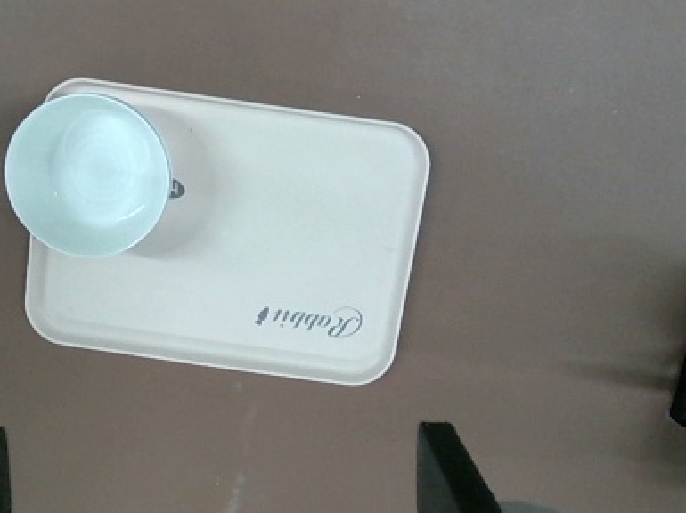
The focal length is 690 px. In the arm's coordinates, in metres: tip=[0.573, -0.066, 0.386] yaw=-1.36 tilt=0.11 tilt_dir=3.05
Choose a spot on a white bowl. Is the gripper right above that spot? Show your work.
White bowl: at (86, 159)
Going straight down, the gripper lands at: (263, 161)
Offset right in the image ≈ -0.135 m
Offset up in the image ≈ 0.008 m
Image right, in the arm's axes = (cos(yaw), sin(yaw)) = (cos(-1.36), sin(-1.36)) = (0.209, -0.978)
Image up, in the arm's axes = (-sin(yaw), cos(yaw)) = (0.978, 0.209)
Move = offset right · image right + offset up · image up = -0.135 · (0.209, -0.978) + 0.008 · (0.978, 0.209) = (-0.020, 0.134) m
Goal = tip + move = (0.573, -0.066) + (-0.020, 0.134) = (0.553, 0.068) m
Length of the move = √((-0.020)² + 0.134²) = 0.135 m
Lined up (within 0.02 m)? 0.135 ≥ 0.02, so no
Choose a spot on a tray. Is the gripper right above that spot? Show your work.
Tray: at (273, 271)
Going straight down, the gripper lands at: (263, 161)
Offset right in the image ≈ 0.007 m
Offset up in the image ≈ -0.091 m
Image right, in the arm's axes = (cos(yaw), sin(yaw)) = (cos(-1.36), sin(-1.36)) = (0.209, -0.978)
Image up, in the arm's axes = (-sin(yaw), cos(yaw)) = (0.978, 0.209)
Move = offset right · image right + offset up · image up = 0.007 · (0.209, -0.978) + (-0.091) · (0.978, 0.209) = (-0.088, -0.026) m
Goal = tip + move = (0.573, -0.066) + (-0.088, -0.026) = (0.485, -0.092) m
Length of the move = √((-0.088)² + (-0.026)²) = 0.092 m
Lined up (within 0.02 m)? 0.092 ≥ 0.02, so no
